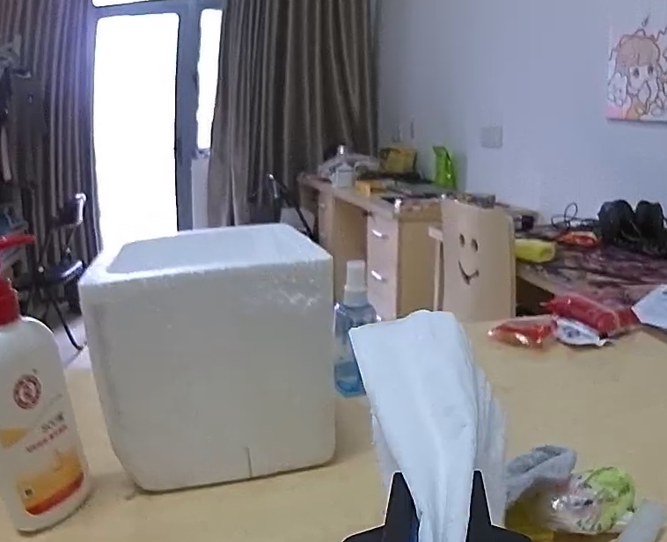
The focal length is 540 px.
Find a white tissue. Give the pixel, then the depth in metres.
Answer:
(431,413), 0.120 metres

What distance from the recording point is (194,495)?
36.7cm

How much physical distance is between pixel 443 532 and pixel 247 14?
3.873 m

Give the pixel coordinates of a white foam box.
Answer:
[216, 351]

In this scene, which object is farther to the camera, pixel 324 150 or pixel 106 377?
pixel 324 150

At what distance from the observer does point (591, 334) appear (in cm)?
62.5

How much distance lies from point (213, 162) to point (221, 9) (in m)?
1.137

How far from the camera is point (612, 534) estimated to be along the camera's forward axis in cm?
29.5

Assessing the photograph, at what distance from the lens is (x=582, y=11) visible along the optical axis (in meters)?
1.583

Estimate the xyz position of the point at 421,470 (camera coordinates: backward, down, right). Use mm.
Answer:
(-107, 41, 18)

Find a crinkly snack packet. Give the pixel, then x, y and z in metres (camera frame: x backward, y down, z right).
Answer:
(592,497), at (-0.289, 0.140, 0.160)

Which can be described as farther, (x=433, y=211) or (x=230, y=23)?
(x=230, y=23)

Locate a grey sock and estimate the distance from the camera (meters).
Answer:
(539, 465), 0.305 meters

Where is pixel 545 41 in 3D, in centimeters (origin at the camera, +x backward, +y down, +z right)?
(-181.7, -89.6, 75.1)

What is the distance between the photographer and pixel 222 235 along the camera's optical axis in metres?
0.499

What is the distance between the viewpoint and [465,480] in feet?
0.331

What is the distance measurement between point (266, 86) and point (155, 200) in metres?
1.097

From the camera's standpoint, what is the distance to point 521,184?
204.1 centimetres

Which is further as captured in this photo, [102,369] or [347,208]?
[347,208]

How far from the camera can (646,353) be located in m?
0.600

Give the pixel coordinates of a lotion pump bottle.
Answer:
(25, 430)

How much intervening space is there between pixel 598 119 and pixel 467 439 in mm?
1752
